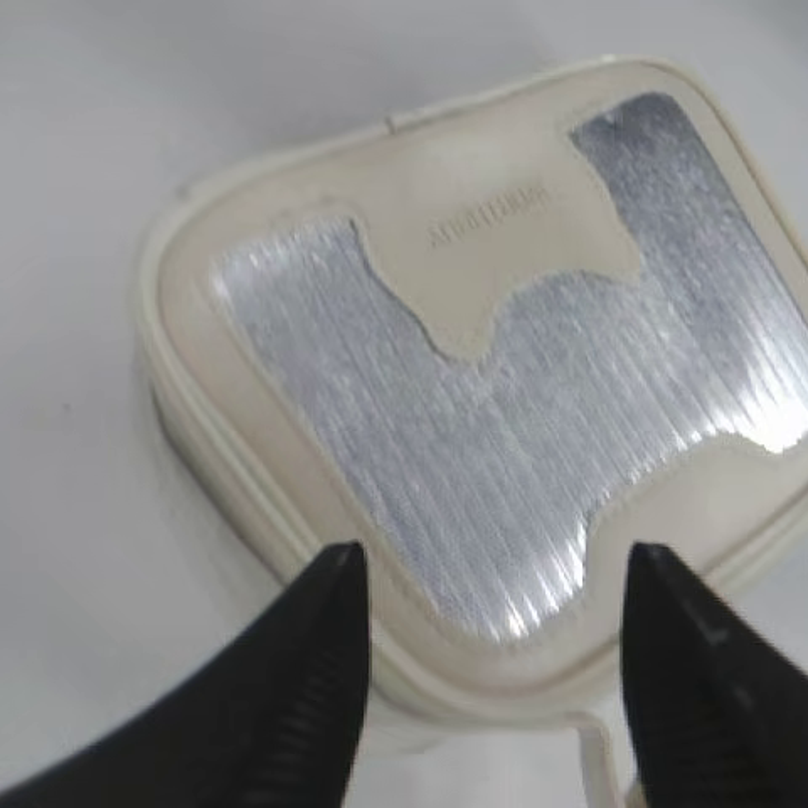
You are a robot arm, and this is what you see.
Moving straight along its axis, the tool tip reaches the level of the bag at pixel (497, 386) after nine centimetres.
